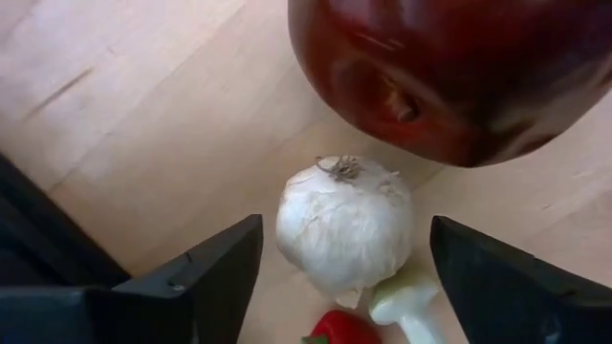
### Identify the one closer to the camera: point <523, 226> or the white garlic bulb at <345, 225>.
The white garlic bulb at <345, 225>, I think.

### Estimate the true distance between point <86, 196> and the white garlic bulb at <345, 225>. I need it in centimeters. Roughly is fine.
About 12 cm, straight-line.

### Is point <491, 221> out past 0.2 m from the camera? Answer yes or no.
no

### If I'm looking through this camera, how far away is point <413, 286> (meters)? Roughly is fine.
Roughly 0.13 m from the viewpoint.

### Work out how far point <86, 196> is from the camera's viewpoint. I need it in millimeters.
That's 136 mm.

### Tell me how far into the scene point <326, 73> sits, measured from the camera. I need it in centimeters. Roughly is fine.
Around 7 cm.

